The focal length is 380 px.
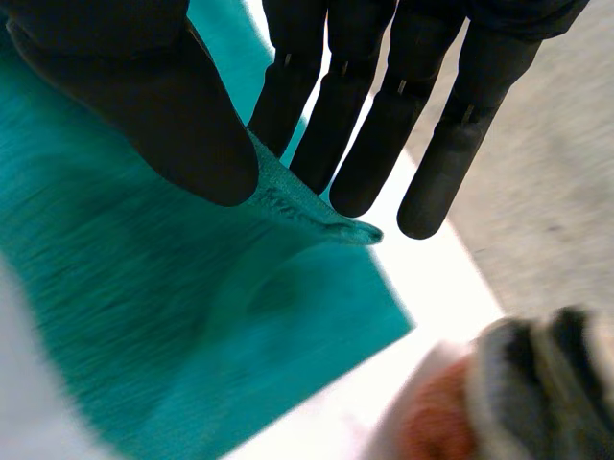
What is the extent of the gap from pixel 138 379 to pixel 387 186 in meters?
0.329

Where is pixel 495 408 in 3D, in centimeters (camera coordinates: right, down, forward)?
(8.4, 8.0, 16.4)

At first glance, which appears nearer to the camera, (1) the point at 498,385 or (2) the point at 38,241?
(2) the point at 38,241

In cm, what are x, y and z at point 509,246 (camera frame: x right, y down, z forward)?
(27.0, 2.6, 49.3)

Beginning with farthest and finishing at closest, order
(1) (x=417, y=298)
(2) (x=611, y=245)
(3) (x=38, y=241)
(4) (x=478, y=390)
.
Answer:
1. (2) (x=611, y=245)
2. (1) (x=417, y=298)
3. (4) (x=478, y=390)
4. (3) (x=38, y=241)

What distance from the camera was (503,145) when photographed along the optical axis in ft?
1.576

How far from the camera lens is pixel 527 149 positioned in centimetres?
46.7

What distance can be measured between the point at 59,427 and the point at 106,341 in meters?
0.027

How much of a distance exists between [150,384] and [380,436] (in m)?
0.129

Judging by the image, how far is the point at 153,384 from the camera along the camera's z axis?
132 millimetres

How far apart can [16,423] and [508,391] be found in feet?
0.615

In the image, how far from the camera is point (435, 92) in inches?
20.31

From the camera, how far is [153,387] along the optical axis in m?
0.132

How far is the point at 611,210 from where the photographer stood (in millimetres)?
430

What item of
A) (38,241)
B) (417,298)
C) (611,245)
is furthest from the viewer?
(611,245)

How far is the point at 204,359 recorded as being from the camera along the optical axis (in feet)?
0.490

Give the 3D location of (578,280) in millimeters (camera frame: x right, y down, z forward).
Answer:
(335, 65, 457)

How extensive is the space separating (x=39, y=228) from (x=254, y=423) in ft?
0.354

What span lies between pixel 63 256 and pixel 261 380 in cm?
9.2

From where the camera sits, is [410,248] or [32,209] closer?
[32,209]

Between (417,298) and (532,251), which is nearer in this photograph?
(417,298)

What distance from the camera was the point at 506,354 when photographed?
195mm

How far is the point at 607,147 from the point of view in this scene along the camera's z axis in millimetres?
424
